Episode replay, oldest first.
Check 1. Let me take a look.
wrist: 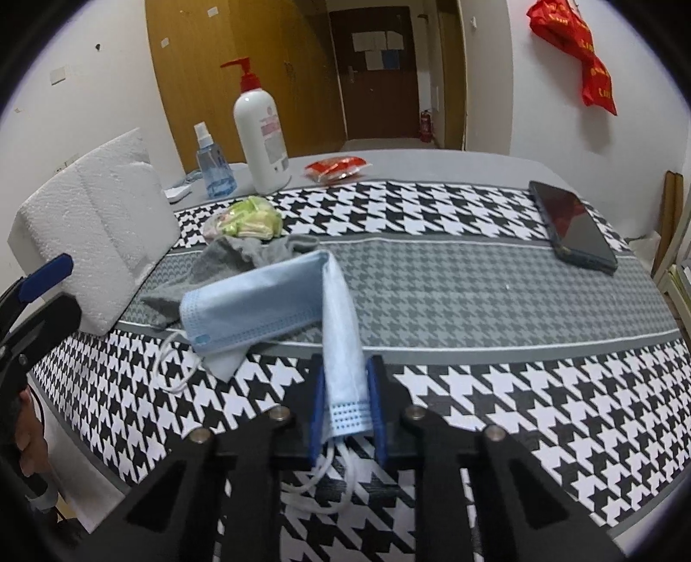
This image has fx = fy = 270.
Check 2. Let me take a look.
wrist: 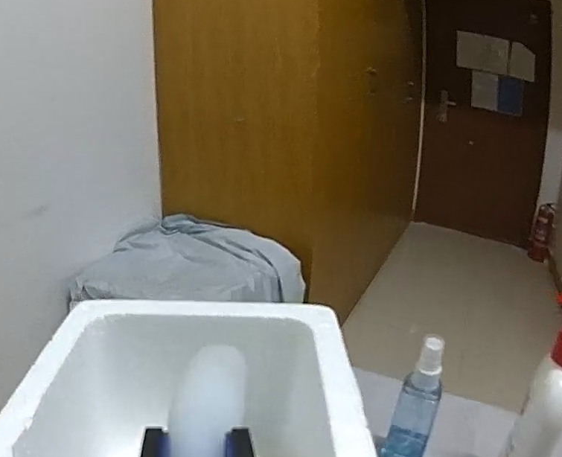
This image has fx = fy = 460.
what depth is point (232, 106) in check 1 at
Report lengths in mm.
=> The camera is 1048 millimeters from point (232, 106) in check 1.
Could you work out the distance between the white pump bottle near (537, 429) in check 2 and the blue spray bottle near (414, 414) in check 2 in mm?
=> Approximately 107 millimeters.
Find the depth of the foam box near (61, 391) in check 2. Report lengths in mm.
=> It's about 213 millimeters away.
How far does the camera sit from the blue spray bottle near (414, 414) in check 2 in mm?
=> 339 millimeters or so.
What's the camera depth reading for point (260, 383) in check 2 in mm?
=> Its depth is about 293 millimeters.
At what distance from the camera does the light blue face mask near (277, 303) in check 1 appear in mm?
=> It's 139 millimeters away.
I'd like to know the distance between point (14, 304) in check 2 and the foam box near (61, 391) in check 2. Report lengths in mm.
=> About 1077 millimeters.
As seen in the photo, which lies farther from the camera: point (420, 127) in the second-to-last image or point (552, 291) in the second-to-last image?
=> Point (420, 127) in the second-to-last image.
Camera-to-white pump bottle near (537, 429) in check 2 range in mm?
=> It's roughly 267 millimeters from the lens.
